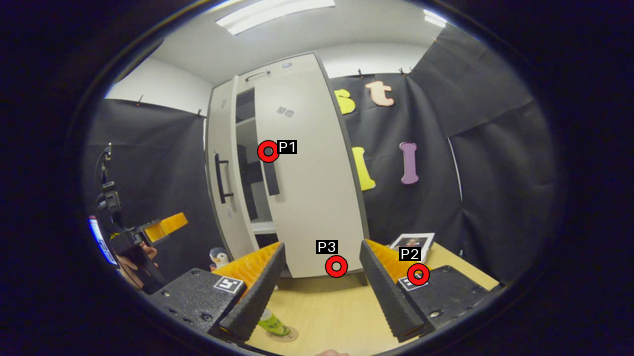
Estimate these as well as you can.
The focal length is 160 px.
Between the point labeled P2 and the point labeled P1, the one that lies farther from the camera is the point labeled P1.
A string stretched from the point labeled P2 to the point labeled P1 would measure 473 mm.
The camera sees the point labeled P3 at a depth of 444 mm.
